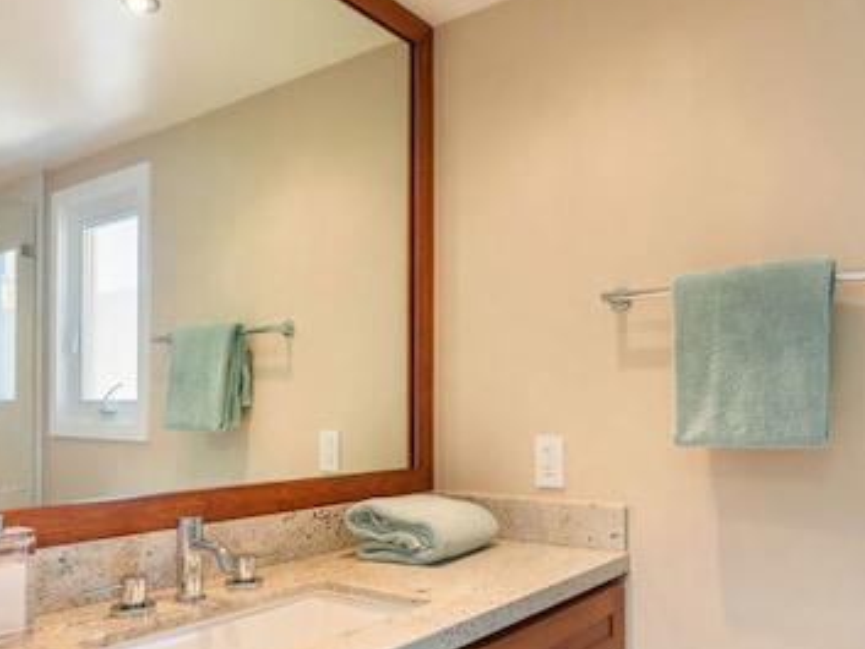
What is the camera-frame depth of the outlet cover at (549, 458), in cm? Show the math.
Edges: (549, 434), (549, 490)
Actual size across the view ≈ 13.0 cm
Apparent size = 490 - 434 = 56 px
Focal length ≈ 730 px
Distance = focal length * actual size / apparent size = 730 * 13.0 / 56 = 169.5 cm
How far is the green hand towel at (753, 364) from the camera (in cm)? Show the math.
Edges: (753, 264), (753, 449)
Actual size across the view ≈ 33.7 cm
Apparent size = 449 - 264 = 185 px
Distance = focal length * actual size / apparent size = 730 * 33.7 / 185 = 133.0 cm
